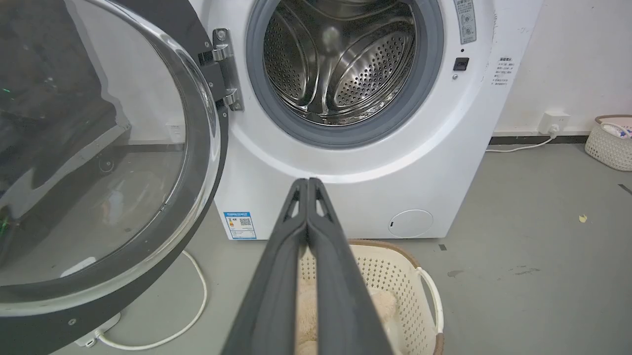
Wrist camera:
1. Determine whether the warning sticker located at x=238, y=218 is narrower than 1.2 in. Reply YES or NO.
NO
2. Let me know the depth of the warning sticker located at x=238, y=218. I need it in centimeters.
62.5 cm
